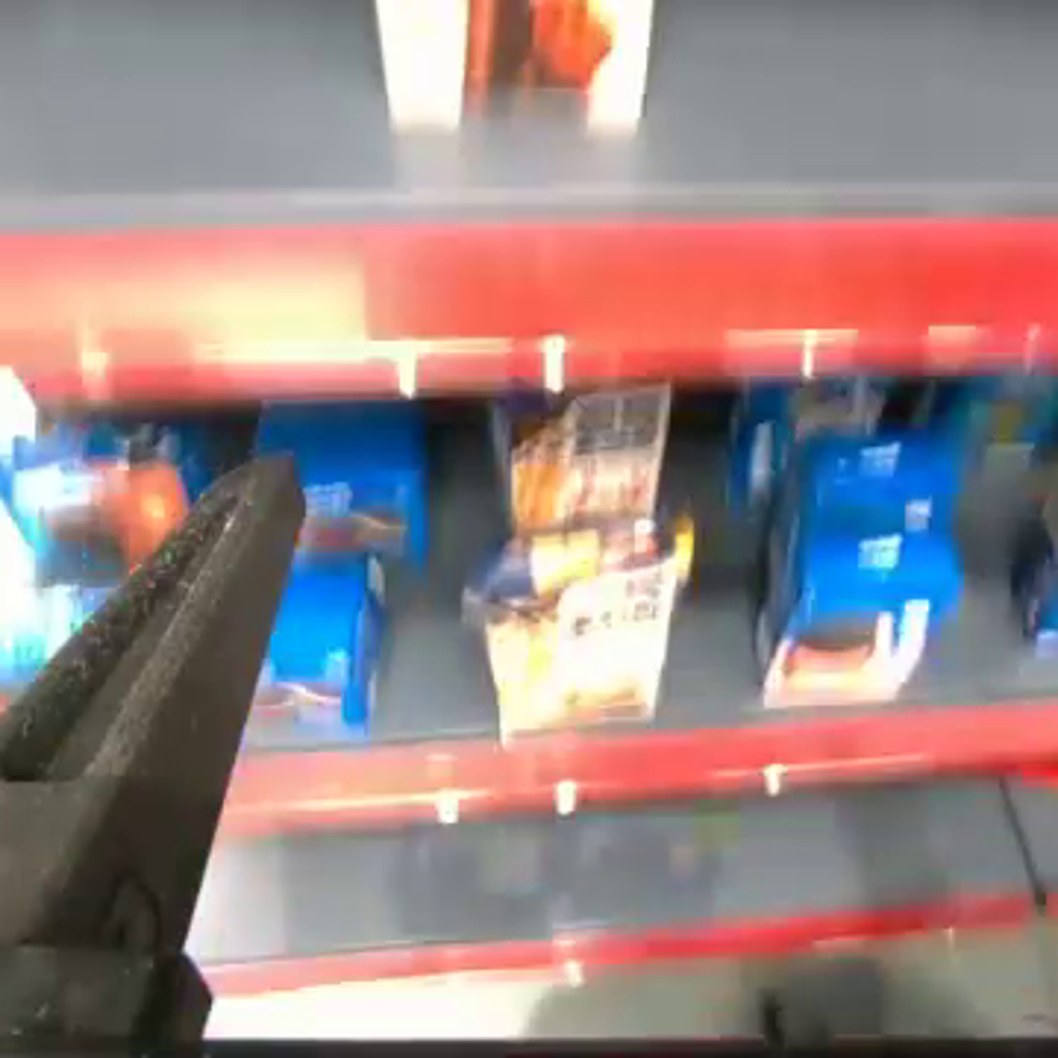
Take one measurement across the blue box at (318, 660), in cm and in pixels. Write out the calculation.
Physical span ≈ 11.6 cm
Endpoints: (309, 732), (333, 557)
Span in the image = sqrt((333 - 309)^2 + (732 - 557)^2) = 177 px
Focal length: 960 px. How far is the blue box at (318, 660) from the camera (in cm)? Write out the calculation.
Distance = focal length * physical span / span in the image = 960 * 11.6 / 177 = 62.9 cm
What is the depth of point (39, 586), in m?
0.678
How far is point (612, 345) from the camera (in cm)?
30.6
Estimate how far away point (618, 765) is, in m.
0.641
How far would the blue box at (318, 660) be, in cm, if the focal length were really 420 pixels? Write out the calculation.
Distance = focal length * physical span / span in the image = 420 * 11.6 / 177 = 27.5 cm
